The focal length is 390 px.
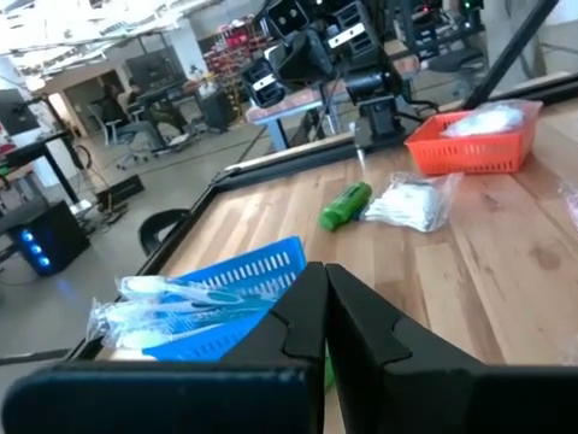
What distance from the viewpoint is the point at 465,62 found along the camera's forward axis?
3.244 m

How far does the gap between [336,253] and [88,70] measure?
16.792ft

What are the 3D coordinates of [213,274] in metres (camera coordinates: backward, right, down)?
(-0.423, -0.081, 0.062)

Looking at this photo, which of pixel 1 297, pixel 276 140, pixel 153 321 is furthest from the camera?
pixel 1 297

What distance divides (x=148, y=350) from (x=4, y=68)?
5.287 m

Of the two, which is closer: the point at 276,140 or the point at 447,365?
the point at 447,365

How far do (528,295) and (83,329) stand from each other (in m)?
2.516

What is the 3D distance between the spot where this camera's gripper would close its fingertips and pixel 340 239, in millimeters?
394

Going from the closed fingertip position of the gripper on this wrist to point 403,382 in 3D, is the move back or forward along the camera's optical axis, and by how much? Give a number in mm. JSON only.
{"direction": "back", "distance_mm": 58}

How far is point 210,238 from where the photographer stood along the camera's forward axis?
65.1cm

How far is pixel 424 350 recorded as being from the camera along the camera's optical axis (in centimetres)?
6.1

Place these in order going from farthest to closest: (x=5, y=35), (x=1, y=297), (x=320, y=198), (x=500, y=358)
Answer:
1. (x=5, y=35)
2. (x=1, y=297)
3. (x=320, y=198)
4. (x=500, y=358)

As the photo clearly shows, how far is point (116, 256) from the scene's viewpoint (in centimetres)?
317.0

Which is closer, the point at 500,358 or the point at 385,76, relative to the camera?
the point at 500,358

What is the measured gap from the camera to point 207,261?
57.7 cm

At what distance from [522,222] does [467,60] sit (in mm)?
3365

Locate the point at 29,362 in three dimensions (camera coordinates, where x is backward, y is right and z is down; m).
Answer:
(-2.184, -1.469, 0.822)

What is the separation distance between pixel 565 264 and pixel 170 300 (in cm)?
35.2

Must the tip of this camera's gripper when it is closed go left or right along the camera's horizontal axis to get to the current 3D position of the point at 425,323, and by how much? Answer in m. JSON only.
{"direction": "right", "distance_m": 0.104}

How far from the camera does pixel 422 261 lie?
1.321 feet

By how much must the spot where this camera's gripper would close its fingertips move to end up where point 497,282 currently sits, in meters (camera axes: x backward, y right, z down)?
(-0.228, 0.172, 0.037)

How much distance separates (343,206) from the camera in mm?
525

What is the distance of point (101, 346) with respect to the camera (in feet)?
1.511

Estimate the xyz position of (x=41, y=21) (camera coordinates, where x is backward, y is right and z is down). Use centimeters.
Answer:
(-434.2, -276.5, -218.7)

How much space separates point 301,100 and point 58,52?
4060 millimetres

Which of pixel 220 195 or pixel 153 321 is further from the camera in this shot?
pixel 220 195

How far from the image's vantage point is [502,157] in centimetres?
49.5
